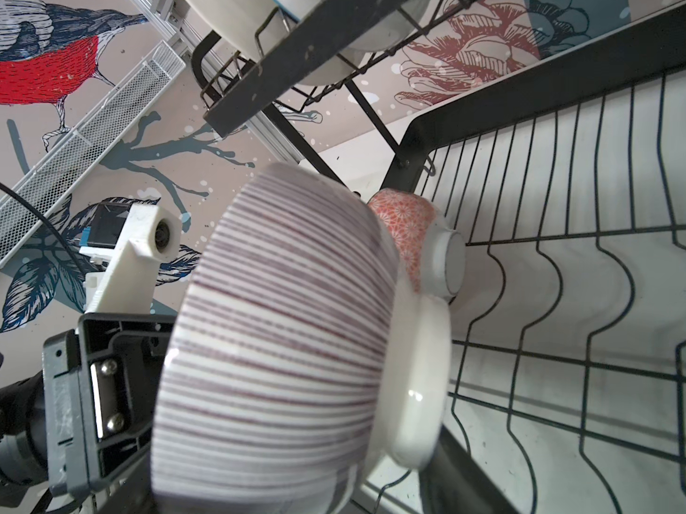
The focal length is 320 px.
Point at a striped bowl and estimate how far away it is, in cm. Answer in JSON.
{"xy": [303, 387], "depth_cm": 6.4}
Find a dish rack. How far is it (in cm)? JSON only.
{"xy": [591, 179], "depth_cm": 24.9}
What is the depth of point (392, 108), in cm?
60.7
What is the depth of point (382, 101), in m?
0.607
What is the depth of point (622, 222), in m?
0.216
